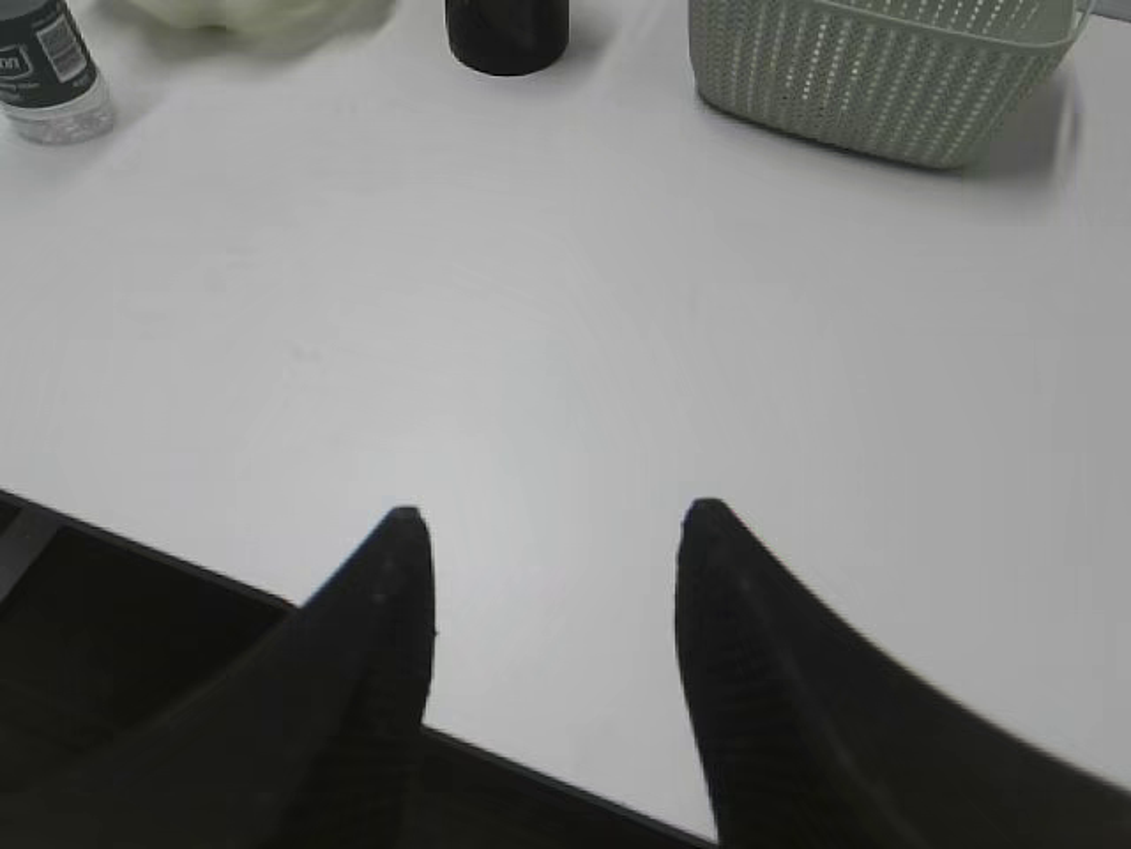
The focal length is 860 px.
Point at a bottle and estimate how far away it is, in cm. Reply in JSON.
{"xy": [500, 36], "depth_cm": 50.7}
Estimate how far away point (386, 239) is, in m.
0.44
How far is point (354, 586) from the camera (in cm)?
9.3
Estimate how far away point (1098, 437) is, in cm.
38.2
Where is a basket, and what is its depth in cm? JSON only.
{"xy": [909, 80], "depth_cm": 43.5}
